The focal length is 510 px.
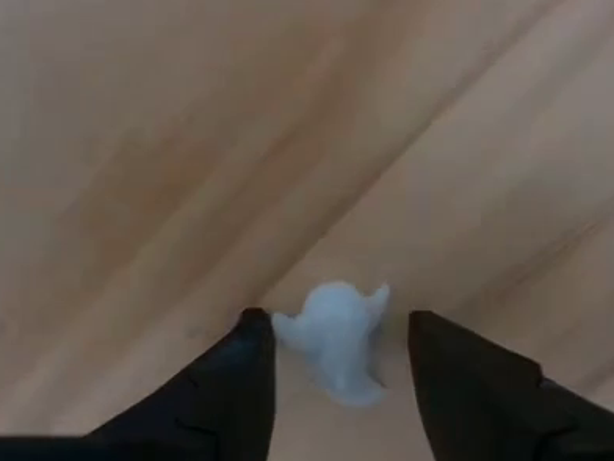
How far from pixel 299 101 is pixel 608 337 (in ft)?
0.256

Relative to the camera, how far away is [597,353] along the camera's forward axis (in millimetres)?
103

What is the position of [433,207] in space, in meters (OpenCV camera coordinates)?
(0.023, -0.004, 0.094)

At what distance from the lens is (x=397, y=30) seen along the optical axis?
8.5 centimetres

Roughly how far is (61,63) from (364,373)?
80mm

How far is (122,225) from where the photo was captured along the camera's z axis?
93 mm

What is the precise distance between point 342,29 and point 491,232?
0.046m

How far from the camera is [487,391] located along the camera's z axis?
7.2 centimetres

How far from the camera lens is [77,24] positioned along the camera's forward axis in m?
0.084

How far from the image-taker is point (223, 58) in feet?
0.282

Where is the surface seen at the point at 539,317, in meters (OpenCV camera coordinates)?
(0.046, 0.017, 0.100)

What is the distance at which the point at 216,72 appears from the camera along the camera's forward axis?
0.284ft

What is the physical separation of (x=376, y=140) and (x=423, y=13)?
0.072ft

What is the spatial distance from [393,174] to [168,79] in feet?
0.139

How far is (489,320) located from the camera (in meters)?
0.100

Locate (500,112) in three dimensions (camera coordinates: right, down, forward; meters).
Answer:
(0.034, -0.021, 0.089)

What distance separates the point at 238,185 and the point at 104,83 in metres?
0.028

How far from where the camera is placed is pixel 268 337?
92mm
